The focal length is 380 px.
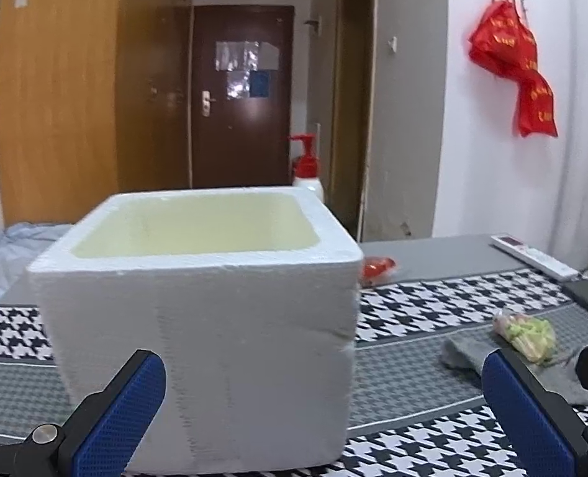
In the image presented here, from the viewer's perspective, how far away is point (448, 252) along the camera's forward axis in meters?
0.62

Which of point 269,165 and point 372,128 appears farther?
point 269,165

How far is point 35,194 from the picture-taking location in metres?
1.31

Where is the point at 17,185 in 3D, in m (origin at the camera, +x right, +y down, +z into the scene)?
(-1.156, -0.220, 1.277)

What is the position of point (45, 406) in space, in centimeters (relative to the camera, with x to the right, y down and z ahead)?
(-22.9, 15.0, 26.9)

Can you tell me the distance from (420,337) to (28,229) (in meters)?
1.52

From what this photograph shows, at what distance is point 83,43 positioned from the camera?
1.15 m

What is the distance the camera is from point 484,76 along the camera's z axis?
1329 mm

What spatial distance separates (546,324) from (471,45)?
1.31 m

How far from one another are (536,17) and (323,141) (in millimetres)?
2130

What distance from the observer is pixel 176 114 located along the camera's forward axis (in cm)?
288.1

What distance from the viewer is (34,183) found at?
1.29 meters

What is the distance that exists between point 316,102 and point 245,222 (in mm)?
3294

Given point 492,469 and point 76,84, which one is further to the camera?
point 76,84

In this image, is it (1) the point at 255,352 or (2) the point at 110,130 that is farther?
(2) the point at 110,130

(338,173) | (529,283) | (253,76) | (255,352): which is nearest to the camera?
(255,352)

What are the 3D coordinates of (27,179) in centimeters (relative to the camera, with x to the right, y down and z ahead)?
(-110.2, -24.0, 127.9)

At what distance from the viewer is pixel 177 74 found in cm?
277.4

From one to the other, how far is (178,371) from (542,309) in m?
0.46

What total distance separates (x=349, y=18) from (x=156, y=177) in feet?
5.95

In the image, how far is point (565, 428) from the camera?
2.39 inches

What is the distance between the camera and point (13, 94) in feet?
3.77

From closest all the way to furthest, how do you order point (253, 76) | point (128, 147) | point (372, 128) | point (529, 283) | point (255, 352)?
1. point (255, 352)
2. point (529, 283)
3. point (128, 147)
4. point (372, 128)
5. point (253, 76)
